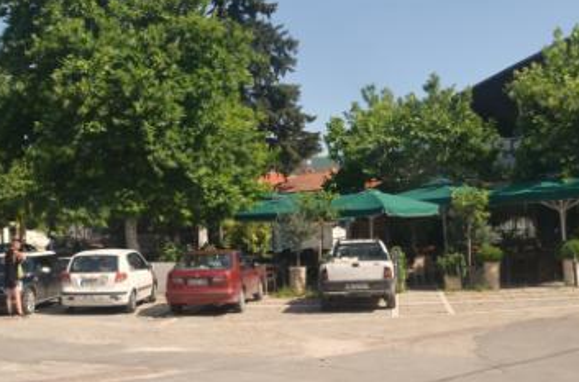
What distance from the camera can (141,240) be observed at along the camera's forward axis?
131 ft

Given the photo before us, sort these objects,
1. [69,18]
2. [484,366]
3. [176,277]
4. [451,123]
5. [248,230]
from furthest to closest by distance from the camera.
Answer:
[248,230] → [451,123] → [69,18] → [176,277] → [484,366]

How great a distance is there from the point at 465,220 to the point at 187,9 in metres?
11.1

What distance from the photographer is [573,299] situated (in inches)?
767

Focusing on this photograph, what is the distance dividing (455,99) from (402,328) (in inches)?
613

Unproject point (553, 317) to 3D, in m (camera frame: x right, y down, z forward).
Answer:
(5.35, 2.55, 16.47)

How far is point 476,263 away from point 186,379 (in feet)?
45.3

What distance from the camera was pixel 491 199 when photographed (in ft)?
77.1

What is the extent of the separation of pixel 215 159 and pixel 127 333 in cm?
911

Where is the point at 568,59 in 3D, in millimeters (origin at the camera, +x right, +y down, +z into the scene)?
(9053, -4268, 26064)

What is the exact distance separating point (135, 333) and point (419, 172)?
1553 centimetres

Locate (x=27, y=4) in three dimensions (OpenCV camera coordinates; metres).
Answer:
(-8.28, -5.90, 24.89)

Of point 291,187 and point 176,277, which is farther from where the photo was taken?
point 291,187

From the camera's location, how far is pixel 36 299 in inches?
783

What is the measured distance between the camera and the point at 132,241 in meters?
26.5

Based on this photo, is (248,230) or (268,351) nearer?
(268,351)

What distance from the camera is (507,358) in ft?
38.2

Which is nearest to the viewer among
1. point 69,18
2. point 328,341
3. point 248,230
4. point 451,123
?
point 328,341

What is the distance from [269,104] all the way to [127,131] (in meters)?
15.0

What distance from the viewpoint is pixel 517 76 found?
86.9ft

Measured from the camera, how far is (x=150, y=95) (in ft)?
72.0

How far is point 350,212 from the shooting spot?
21739 mm
